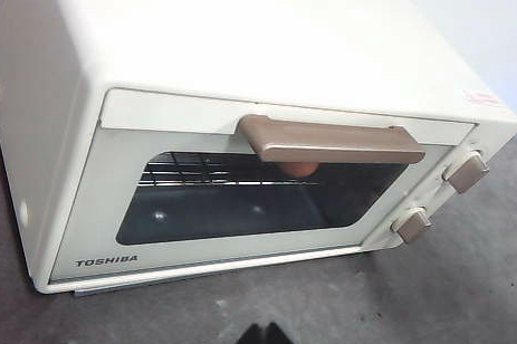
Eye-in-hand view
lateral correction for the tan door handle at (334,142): right
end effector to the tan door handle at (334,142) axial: 7 inches
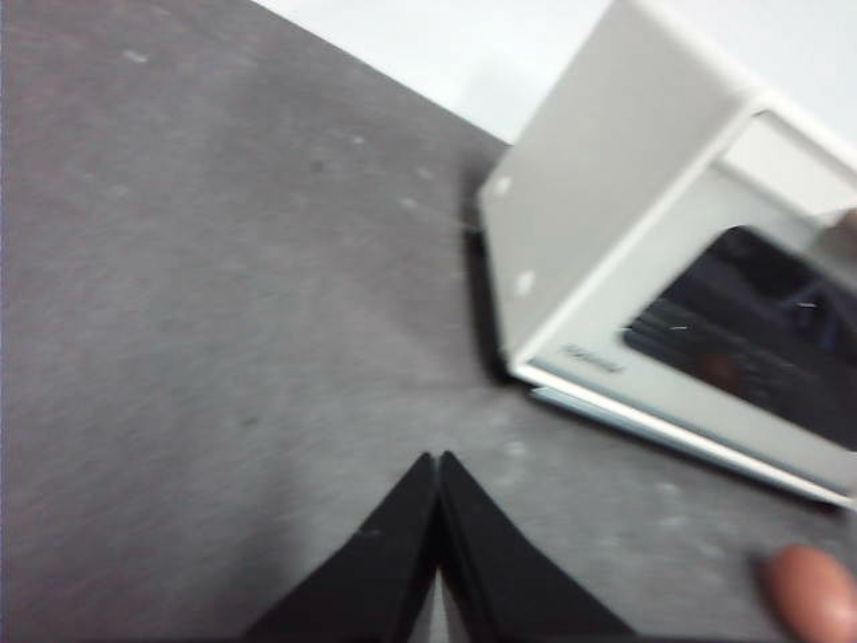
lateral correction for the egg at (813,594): right
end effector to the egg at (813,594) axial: 7 inches
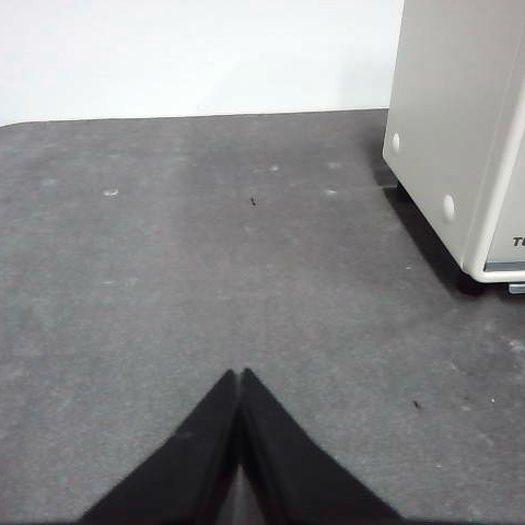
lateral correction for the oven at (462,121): right
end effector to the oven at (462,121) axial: 8 inches
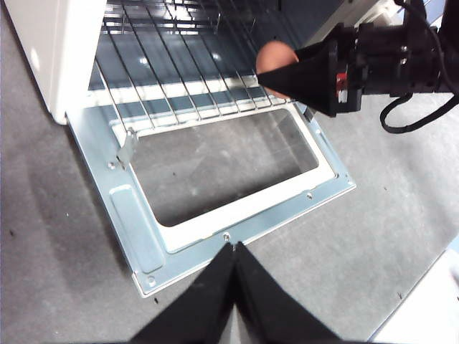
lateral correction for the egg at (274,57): right
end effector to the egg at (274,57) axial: 10 inches
